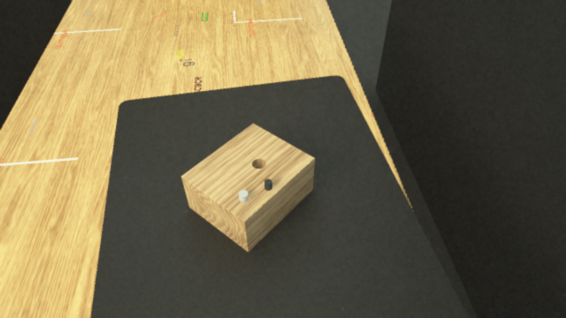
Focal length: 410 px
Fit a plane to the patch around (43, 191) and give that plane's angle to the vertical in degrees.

90°

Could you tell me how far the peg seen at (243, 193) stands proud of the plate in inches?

0.3 inches

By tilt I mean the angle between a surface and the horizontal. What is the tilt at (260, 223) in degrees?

90°

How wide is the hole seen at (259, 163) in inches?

0.6 inches

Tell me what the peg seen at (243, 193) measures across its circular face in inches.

0.4 inches

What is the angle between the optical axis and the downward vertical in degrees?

45°

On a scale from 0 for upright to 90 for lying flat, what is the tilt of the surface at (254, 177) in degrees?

90°

